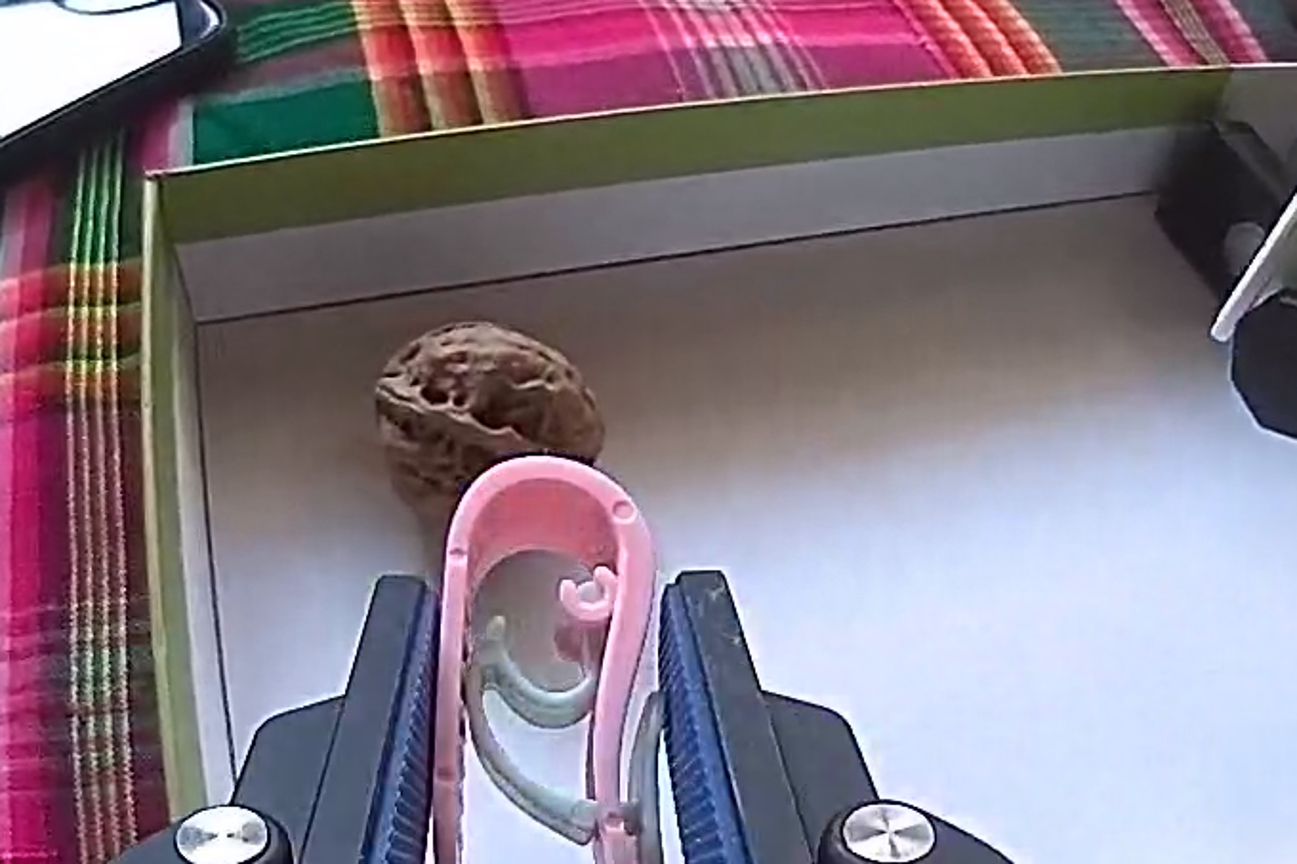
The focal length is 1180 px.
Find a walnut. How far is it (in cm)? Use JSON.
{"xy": [477, 395], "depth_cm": 15.6}
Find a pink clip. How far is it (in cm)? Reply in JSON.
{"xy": [531, 508], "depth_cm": 12.3}
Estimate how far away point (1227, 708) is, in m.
0.16
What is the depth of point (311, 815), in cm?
8.2
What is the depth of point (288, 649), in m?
0.16
